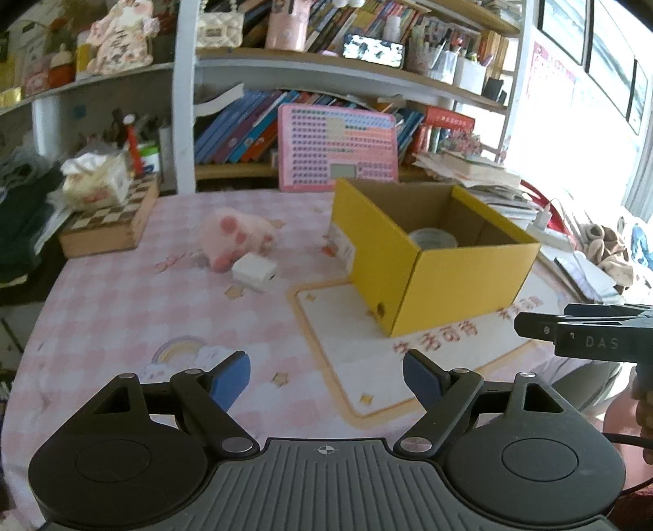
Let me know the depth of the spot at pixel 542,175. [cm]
about 133.0 cm
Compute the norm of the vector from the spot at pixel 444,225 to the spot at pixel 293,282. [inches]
about 12.8 in
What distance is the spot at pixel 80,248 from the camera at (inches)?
about 15.1 in
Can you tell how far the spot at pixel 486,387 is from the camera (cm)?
about 8.7 cm
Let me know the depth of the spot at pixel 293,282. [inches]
about 16.1 in
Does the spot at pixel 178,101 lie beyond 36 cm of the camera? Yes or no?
yes
